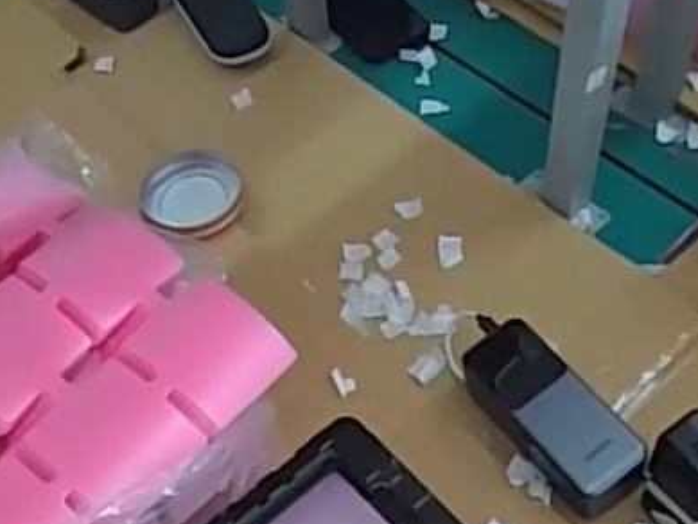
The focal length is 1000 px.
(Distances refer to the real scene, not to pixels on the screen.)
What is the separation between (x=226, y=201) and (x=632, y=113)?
38.0 centimetres

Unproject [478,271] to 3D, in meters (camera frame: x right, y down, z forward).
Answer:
(0.105, 0.008, 0.821)

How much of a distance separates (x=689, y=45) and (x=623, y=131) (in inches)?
3.93

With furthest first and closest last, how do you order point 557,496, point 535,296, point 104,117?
point 104,117
point 535,296
point 557,496

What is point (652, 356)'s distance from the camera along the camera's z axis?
0.775m

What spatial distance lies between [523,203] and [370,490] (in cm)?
36.1

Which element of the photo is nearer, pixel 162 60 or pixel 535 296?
pixel 535 296

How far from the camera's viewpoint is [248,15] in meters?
1.011

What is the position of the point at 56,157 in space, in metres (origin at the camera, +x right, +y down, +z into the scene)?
(-0.220, -0.079, 0.742)

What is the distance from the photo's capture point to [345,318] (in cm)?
79.6

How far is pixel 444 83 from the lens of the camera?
0.980 meters

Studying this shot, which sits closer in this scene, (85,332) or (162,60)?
(85,332)

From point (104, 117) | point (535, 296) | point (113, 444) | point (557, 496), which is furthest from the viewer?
point (104, 117)

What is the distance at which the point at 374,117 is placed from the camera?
0.930 meters

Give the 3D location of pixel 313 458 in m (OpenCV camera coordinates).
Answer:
(-0.021, 0.114, 0.579)

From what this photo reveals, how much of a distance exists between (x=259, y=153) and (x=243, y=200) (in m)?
0.059

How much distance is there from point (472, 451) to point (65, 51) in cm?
60.5

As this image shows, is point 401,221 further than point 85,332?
Yes

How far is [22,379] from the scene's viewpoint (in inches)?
24.42

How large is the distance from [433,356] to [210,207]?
23.9 cm

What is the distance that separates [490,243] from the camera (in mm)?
834

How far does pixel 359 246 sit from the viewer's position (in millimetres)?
841

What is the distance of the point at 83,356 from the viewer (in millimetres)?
630
